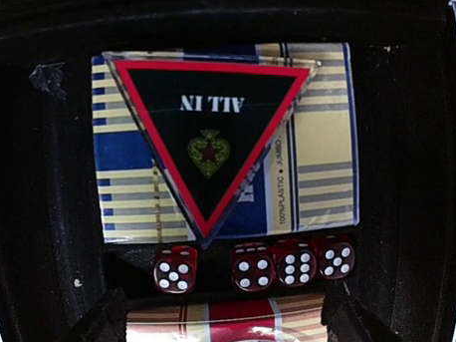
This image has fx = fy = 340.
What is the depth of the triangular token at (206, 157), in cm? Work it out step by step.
Actual size ≈ 5.5 cm
Endpoints: (203, 244), (210, 62)
Apparent size = √((210 − 203)² + (244 − 62)²) = 182 px
Distance from the camera = focal length × actual size / apparent size = 340 × 5.5 / 182 = 10.3 cm
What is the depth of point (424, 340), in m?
0.120
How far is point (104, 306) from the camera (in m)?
0.078
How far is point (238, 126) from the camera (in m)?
0.100
